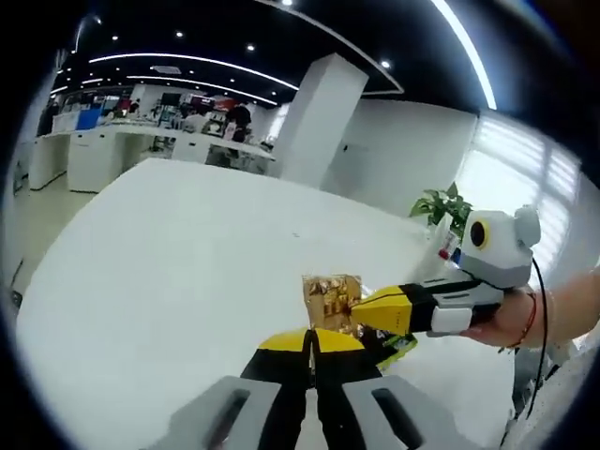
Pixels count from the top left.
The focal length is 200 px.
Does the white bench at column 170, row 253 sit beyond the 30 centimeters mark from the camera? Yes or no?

No.

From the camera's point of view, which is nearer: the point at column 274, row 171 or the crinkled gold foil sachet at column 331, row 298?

The crinkled gold foil sachet at column 331, row 298.

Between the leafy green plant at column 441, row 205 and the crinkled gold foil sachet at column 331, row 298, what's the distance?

101.0 centimeters.

